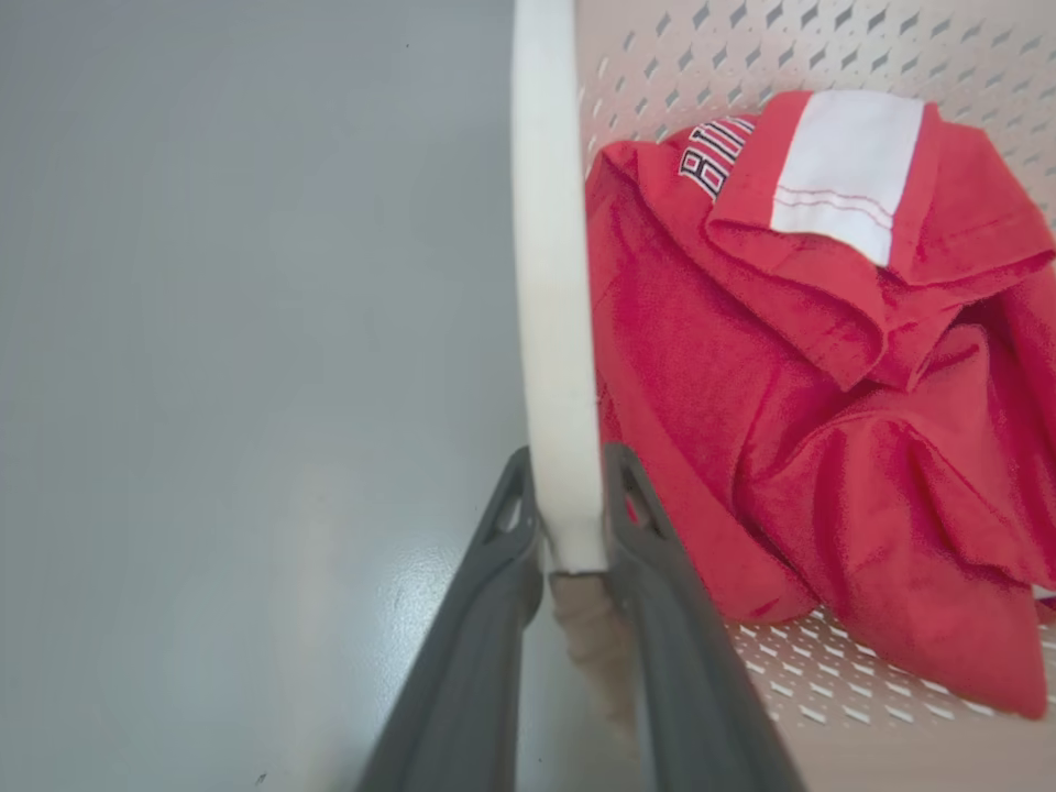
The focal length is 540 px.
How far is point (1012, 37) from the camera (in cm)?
17.6
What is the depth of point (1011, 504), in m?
0.169
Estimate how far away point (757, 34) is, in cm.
16.6
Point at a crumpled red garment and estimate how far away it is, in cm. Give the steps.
Pixel: (838, 373)
Endpoints: (824, 94), (870, 648)
Apparent size = sqrt((870 - 824)^2 + (648 - 94)^2) = 556 px
Actual size ≈ 17.7 cm
Depth = focal length * actual size / apparent size = 540 * 17.7 / 556 = 17.2 cm
